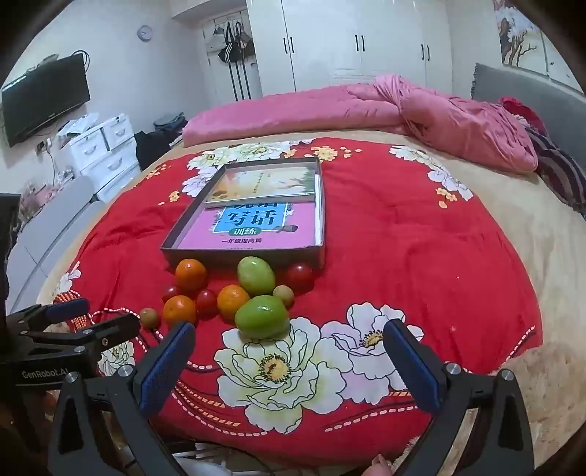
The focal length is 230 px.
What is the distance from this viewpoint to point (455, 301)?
0.650 feet

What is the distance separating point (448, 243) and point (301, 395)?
271 mm

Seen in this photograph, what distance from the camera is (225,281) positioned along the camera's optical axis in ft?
0.89

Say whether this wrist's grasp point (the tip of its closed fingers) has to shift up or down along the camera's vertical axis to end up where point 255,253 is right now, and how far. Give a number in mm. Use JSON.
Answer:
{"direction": "up", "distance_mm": 40}

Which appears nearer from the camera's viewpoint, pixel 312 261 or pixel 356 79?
pixel 312 261

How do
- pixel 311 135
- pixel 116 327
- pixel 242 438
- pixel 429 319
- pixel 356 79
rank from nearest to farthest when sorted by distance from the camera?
pixel 116 327, pixel 242 438, pixel 429 319, pixel 311 135, pixel 356 79

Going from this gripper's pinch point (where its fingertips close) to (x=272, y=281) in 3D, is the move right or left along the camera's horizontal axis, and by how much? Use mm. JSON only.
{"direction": "left", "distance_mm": 21}

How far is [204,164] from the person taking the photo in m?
0.56

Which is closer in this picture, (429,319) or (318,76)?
(429,319)

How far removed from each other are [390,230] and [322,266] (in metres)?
0.12

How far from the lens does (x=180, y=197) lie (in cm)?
43.9

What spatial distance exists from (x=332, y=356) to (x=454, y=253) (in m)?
0.21

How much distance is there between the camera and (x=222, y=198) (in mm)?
392

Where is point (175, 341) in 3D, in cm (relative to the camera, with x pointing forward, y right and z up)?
(8.6, -5.1, -3.8)

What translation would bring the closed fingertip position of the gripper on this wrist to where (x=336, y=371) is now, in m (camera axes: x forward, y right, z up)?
(0.050, 0.040, -0.066)

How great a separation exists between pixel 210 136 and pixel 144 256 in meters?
0.68

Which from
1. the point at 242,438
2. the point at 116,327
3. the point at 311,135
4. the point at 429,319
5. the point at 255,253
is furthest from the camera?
the point at 311,135

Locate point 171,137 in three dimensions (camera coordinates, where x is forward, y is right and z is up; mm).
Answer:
(1582, -1050, 1056)

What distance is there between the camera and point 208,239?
0.33m

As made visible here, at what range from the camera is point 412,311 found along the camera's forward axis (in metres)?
0.21

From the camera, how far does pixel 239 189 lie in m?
0.42

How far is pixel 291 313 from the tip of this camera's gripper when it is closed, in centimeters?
10.6

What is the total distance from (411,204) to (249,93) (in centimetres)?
338.7

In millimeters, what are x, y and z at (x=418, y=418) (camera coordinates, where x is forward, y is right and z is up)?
(138, 114, -145)

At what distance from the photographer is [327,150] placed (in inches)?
20.48

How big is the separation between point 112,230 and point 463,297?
0.63m
